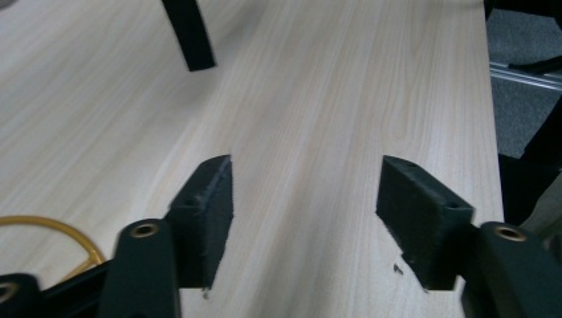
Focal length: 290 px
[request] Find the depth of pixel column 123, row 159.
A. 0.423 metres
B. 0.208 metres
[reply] B. 0.208 metres
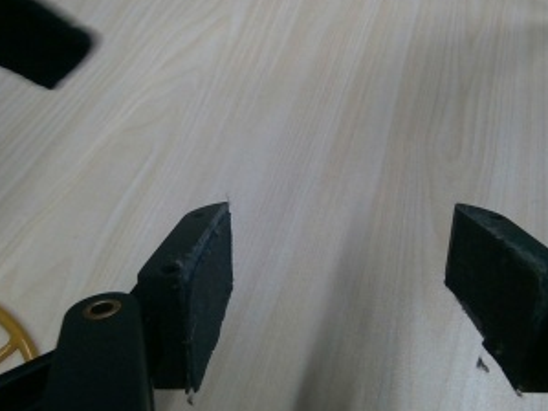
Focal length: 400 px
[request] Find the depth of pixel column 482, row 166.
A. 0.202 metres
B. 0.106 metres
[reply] A. 0.202 metres
